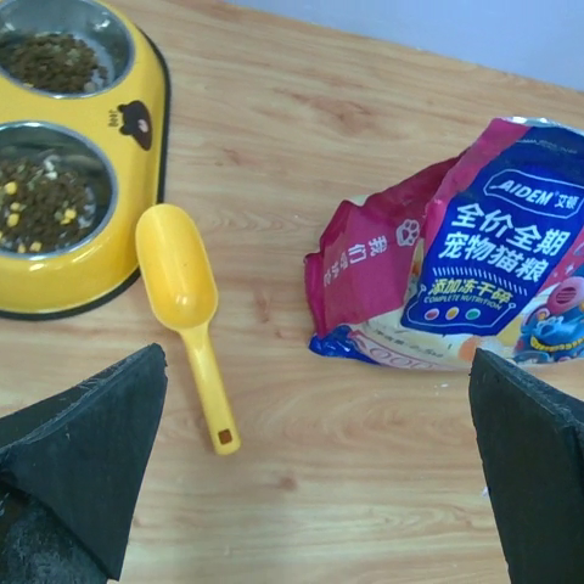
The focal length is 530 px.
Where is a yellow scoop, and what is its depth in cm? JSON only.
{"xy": [177, 276], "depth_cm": 45.8}
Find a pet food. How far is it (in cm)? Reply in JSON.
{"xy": [545, 243], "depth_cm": 35.0}
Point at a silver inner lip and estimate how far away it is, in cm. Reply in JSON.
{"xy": [26, 136], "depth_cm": 48.2}
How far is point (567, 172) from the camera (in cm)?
30.6
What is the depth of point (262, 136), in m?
0.612
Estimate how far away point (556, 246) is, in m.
0.356
